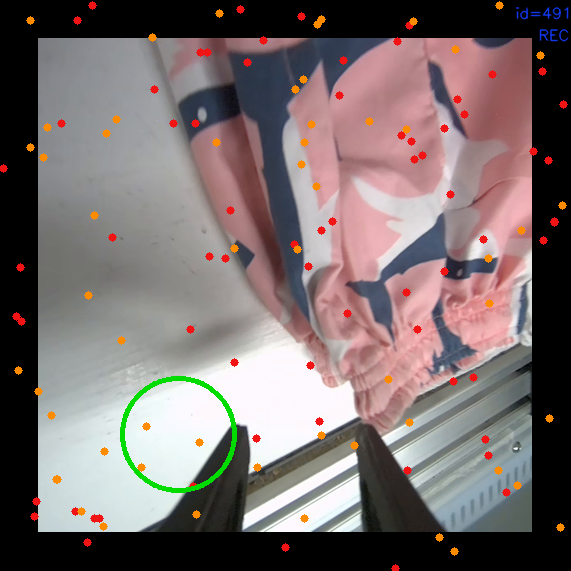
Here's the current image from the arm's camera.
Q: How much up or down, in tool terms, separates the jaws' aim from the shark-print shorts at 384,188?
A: 0.067 meters up
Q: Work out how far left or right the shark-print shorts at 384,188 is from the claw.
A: 0.035 meters to the right
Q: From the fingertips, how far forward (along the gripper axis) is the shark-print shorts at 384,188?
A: 0.065 meters
